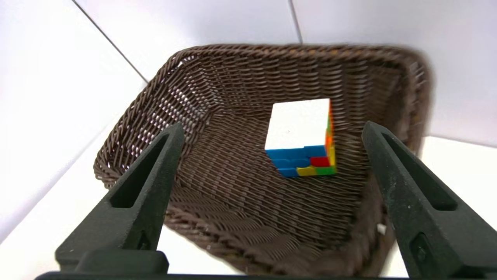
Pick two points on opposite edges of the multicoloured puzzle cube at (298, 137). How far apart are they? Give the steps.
Real span ≈ 7.7 cm
Opposite edges: (295, 101), (302, 176)
Span in the image = √((302 − 295)² + (176 − 101)²) = 75 px
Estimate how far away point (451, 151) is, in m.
0.25
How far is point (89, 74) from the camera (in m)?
0.46
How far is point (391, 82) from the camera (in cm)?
20.9
